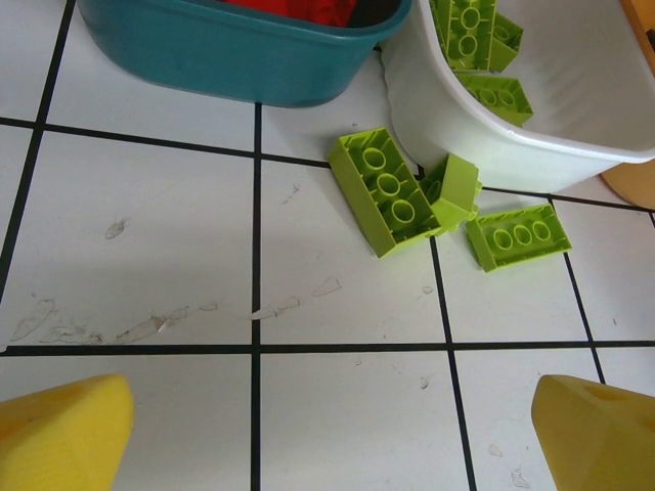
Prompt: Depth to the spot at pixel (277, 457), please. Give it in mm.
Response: That's 164mm.

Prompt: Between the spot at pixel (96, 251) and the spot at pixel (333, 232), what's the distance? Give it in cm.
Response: It comes to 10.9cm.

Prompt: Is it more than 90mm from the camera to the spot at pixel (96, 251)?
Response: yes

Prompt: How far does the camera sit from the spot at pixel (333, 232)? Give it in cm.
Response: Estimated at 21.1cm.

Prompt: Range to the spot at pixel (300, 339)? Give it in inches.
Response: Estimated at 7.3in.

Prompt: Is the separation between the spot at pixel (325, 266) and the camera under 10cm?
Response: no

